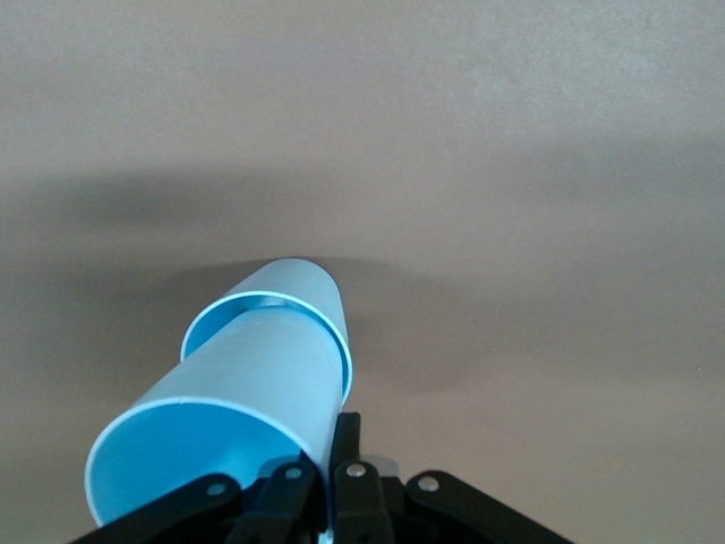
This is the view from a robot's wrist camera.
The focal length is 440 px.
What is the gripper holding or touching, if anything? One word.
Cup
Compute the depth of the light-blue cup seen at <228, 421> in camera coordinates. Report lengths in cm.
19.0
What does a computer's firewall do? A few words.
Filters network traffic
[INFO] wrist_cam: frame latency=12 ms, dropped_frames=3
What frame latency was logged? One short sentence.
The logged frame latency was 12 ms.
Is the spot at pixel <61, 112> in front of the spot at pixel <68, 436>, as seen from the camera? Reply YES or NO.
YES
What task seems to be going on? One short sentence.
The gripper seems to be stacking or unstacking cups.
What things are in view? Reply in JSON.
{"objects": ["light-blue cup", "light-blue cup", "black gripper", "grey surface"]}
